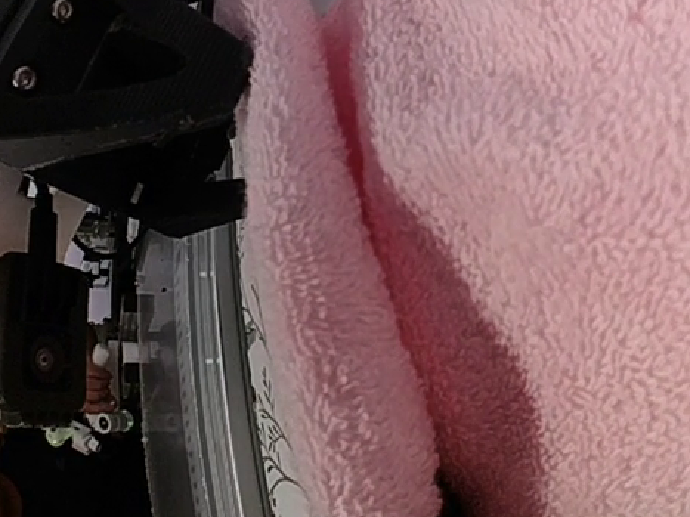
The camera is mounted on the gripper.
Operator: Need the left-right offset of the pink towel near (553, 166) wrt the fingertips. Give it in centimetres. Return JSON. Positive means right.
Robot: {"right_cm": 2.5}
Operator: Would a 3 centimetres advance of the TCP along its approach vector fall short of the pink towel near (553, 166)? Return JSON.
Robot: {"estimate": false}
